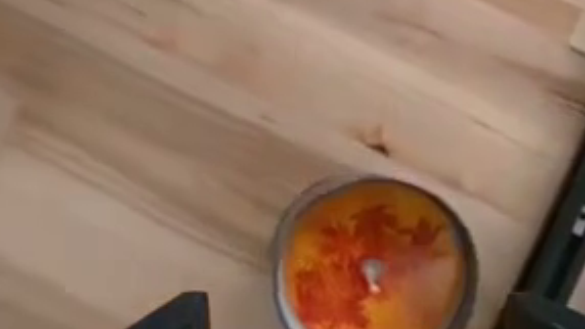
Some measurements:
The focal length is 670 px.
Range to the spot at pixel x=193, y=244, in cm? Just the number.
32.6
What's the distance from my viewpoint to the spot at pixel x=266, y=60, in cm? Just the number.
32.8
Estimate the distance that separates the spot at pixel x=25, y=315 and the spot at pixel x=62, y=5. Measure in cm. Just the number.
15.2
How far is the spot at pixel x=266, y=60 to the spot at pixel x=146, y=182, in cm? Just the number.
8.4
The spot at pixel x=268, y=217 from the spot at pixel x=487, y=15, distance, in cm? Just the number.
14.7
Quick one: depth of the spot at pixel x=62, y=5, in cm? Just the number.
32.6
